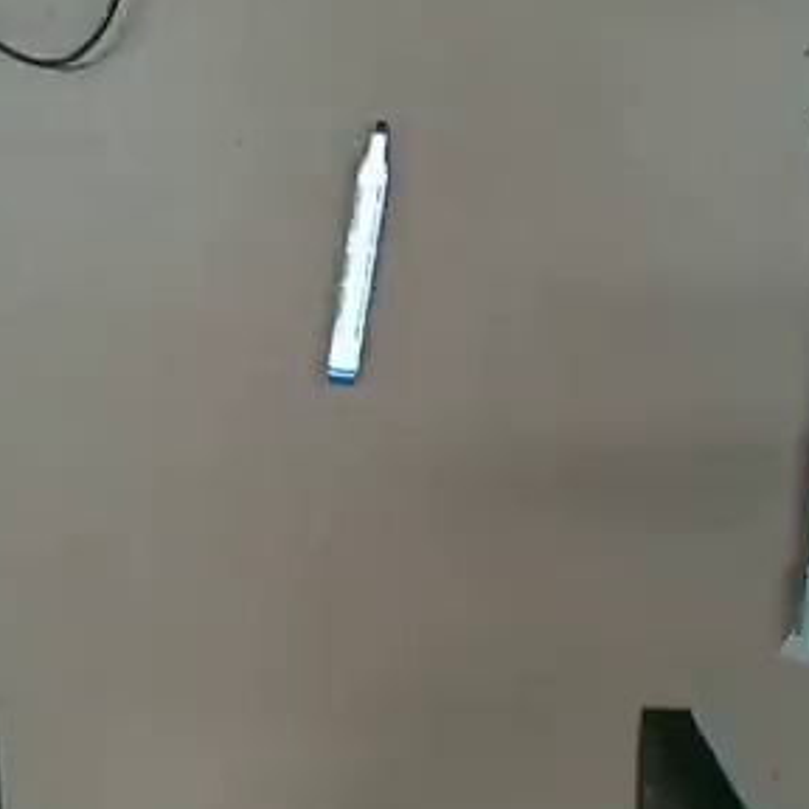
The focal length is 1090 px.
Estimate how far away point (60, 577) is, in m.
0.595
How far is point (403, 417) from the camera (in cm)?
58.5
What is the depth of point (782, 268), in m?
0.576
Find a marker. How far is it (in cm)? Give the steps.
Pixel: (363, 257)
Endpoints: (340, 384), (382, 123)
Size in pixels = √((382 − 340)² + (384 − 123)²) = 264 px
True size ≈ 13.6 cm
Distance = focal length × true size ÷ size in pixels = 1090 × 13.6 ÷ 264 = 56.2 cm
